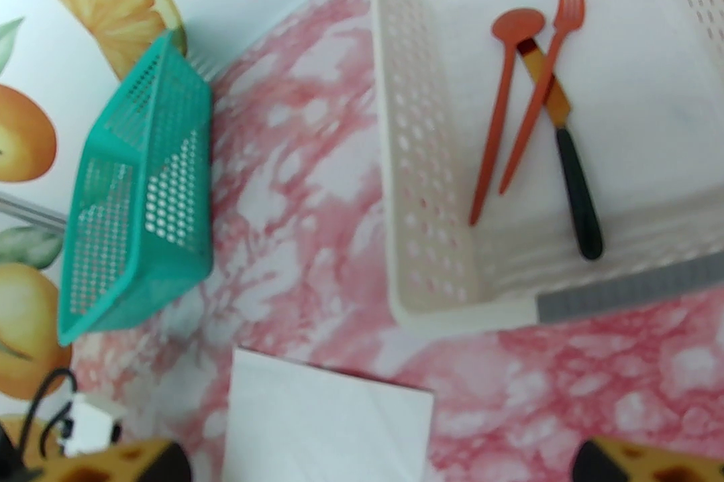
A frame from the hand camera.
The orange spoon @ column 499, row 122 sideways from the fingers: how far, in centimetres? It comes to 7.4 centimetres to the right.
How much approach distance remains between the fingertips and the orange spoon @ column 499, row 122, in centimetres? The orange spoon @ column 499, row 122: 22.8 centimetres.
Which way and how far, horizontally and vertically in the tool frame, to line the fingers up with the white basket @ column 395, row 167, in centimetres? The gripper should go 0.4 centimetres to the right and 2.2 centimetres up.
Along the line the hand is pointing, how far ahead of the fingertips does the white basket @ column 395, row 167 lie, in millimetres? 160 millimetres forward.
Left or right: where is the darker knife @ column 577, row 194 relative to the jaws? Looks like right.
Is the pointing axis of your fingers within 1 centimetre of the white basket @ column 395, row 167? No.
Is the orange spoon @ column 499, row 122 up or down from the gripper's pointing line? Shift up.
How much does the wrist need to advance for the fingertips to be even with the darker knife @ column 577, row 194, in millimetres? It's 160 millimetres.
